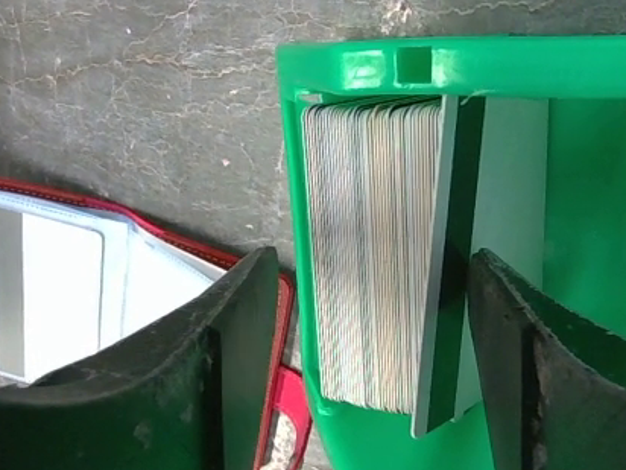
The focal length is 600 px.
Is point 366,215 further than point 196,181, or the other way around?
point 196,181

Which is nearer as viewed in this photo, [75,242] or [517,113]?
[517,113]

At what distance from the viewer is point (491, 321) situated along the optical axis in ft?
0.35

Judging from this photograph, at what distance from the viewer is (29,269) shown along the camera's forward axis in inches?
10.98

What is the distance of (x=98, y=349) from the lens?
0.28m

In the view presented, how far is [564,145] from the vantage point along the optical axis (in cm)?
17.3

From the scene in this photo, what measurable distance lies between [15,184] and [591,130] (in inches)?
9.22

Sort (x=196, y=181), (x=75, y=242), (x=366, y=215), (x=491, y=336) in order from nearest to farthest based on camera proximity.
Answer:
(x=491, y=336), (x=366, y=215), (x=196, y=181), (x=75, y=242)

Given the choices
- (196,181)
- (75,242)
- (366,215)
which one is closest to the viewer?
(366,215)

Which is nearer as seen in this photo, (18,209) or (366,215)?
(366,215)

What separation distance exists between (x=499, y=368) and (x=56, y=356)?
9.69 inches

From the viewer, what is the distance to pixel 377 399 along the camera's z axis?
15.1cm

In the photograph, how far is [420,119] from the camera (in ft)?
0.39

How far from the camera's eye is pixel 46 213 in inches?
10.12

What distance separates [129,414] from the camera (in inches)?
2.41

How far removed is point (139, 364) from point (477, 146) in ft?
0.27

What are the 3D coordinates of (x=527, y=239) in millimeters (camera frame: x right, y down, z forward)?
(63, 1, 170)

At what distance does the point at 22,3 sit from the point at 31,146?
61mm

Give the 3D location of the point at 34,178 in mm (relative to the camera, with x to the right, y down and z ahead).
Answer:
(-124, -26, 280)

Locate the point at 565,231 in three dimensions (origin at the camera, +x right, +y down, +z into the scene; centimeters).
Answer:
(8.0, -0.1, 18.1)

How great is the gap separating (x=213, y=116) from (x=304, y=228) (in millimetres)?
100

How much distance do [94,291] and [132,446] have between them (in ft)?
0.73

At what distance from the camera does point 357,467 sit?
156 mm
